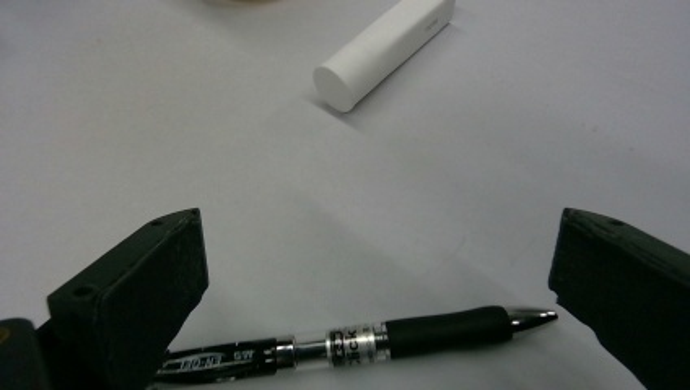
How far off is the spot at (x=606, y=69) from whoever took this picture?
1) 6.7 inches
2) 3.5 inches
3) 12.7 inches
4) 1.9 inches
-> 1) 6.7 inches
Which is nearer to us in this shot, the spot at (x=106, y=171) or the spot at (x=515, y=281)?
1) the spot at (x=106, y=171)
2) the spot at (x=515, y=281)
-> 2) the spot at (x=515, y=281)
Guess how far the spot at (x=301, y=164) is from the lens.
1) 6.3 inches
2) 10.2 inches
-> 1) 6.3 inches
Looking at this photo, is the spot at (x=295, y=127) or the spot at (x=412, y=345) farther from where the picture was taken?
1) the spot at (x=412, y=345)
2) the spot at (x=295, y=127)
-> 2) the spot at (x=295, y=127)
How far from the camera would you say the spot at (x=168, y=173) is?
1) 20.7 inches
2) 6.5 inches
3) 11.6 inches
4) 3.6 inches
-> 2) 6.5 inches
Estimate how far the spot at (x=106, y=171) lies from the spot at (x=301, y=164) in the physical scene.
1) 3.8 inches
2) 10.6 inches
3) 6.3 inches
-> 1) 3.8 inches
